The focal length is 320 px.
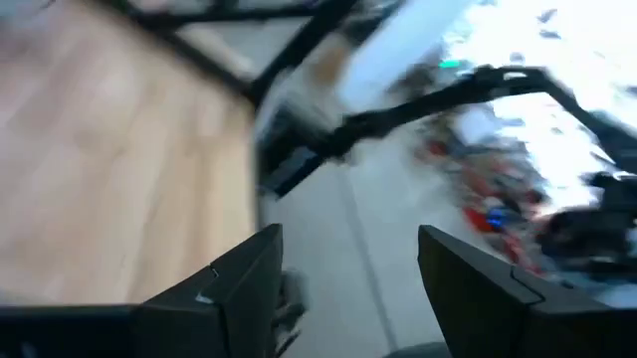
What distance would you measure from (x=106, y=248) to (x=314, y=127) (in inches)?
20.77

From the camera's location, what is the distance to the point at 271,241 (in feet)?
0.30

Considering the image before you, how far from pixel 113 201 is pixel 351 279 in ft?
5.48

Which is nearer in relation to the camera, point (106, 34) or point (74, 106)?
point (74, 106)

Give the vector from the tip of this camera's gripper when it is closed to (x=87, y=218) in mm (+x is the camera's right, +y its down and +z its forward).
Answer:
(-220, 14, 177)

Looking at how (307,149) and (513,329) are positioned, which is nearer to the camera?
(513,329)

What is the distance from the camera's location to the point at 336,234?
6.677ft

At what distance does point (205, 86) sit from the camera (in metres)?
0.58

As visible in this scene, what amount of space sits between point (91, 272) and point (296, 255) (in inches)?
55.52

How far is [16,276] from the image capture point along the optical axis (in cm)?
22.7

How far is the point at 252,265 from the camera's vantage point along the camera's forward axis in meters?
0.07

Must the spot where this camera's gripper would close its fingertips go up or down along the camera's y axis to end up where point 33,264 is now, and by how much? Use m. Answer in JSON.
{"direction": "down", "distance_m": 0.043}

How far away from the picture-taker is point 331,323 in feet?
5.00

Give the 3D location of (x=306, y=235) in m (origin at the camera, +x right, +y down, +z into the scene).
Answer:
(-0.086, 0.297, 1.793)

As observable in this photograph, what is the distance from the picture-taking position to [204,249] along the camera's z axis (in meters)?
0.36

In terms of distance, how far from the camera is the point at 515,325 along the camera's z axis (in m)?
0.06

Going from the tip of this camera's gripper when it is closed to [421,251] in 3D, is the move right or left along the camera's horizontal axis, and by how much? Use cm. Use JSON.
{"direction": "right", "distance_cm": 2.2}

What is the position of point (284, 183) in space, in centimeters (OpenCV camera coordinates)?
(-9.3, 0.5, 80.9)

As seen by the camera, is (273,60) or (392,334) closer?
(273,60)

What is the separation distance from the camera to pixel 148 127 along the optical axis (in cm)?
41.0

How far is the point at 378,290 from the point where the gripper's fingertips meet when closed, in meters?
1.98

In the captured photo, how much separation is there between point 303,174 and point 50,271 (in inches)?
23.06

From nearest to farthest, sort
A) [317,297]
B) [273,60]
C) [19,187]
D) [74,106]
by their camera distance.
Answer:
[19,187] < [74,106] < [273,60] < [317,297]

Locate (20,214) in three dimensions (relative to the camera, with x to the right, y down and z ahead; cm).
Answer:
(-23.8, 2.6, 25.2)

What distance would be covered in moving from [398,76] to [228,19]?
11.736ft

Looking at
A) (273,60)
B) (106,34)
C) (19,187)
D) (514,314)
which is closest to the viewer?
(514,314)

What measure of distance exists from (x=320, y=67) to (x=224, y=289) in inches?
161.47
